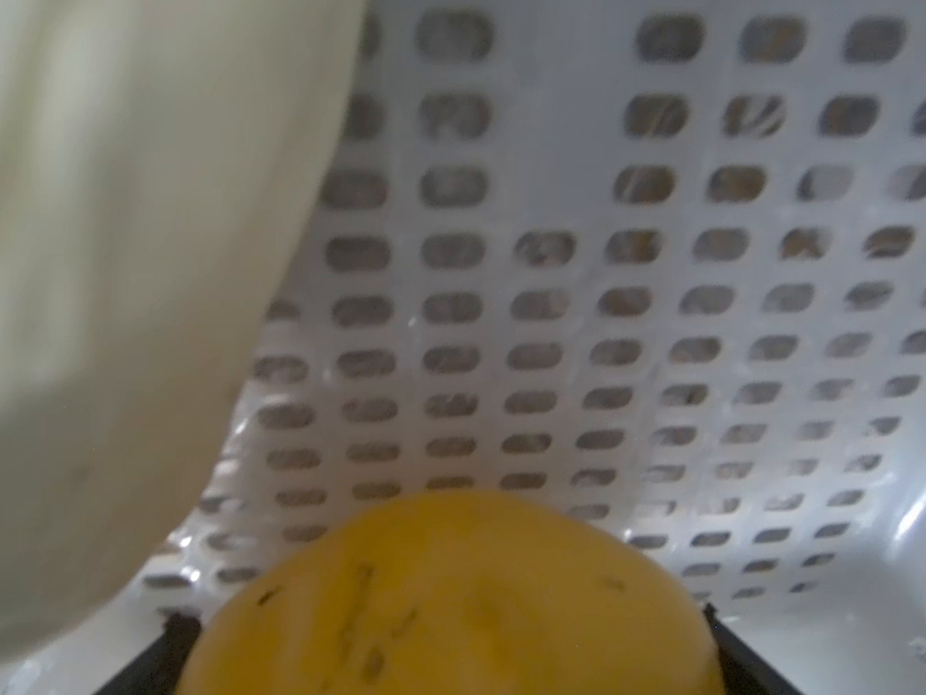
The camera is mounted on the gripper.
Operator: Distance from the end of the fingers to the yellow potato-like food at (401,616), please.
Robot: 31 millimeters
